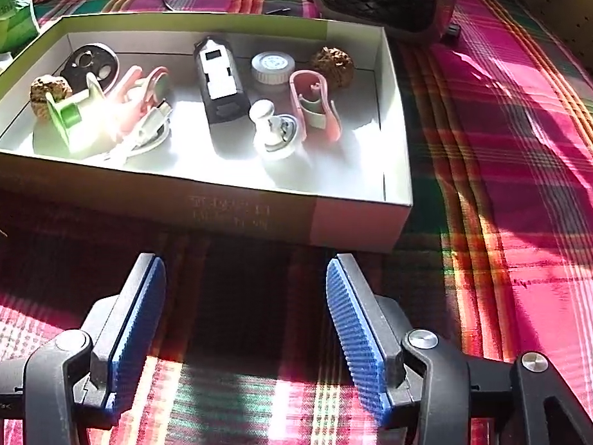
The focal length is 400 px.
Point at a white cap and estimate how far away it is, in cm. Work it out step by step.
Position in the image: (271, 67)
Opposite edges: (251, 68), (294, 68)
Apparent size = 294 - 251 = 43 px
Physical size: about 2.5 cm
Distance = focal length * physical size / apparent size = 400 * 2.5 / 43 = 23.3 cm
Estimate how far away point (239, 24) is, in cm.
25.4
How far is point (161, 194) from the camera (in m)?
0.16
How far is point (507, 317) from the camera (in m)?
0.14
